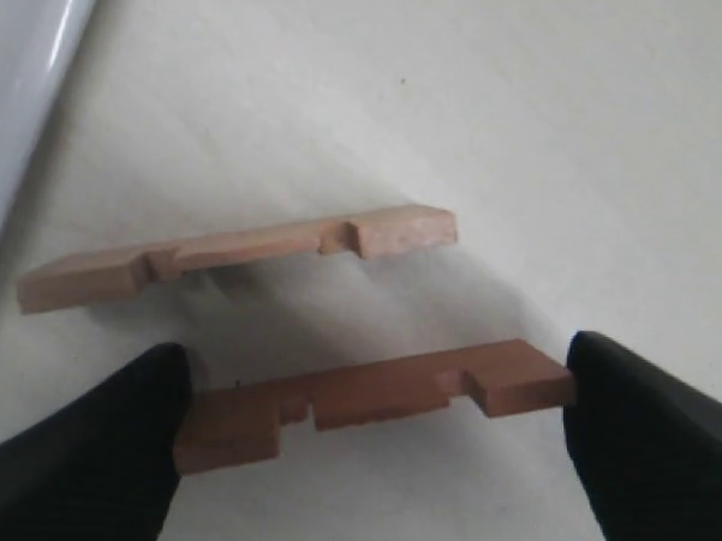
Query: Range to the point at (556, 196)? I need it in centimetres. Number only.
Result: 13.7
Query: The point at (489, 475) is how far from the camera? I need it in centimetres. Number only.
Result: 14.3
Query: ok so the point at (454, 444) and the point at (139, 407), which one is further away from the camera in this shot
Result: point at (454, 444)
Query: Work out how far the point at (489, 475) is from the point at (570, 379). I need it in centimetres. Number only.
Result: 4.3
Query: how far is the point at (59, 175) from the point at (139, 407) in real life
I need it in centimetres. Number only.
Result: 5.2
Query: How much distance separates the camera from the point at (570, 379)? I need it in centimetres. Number only.
Result: 11.2
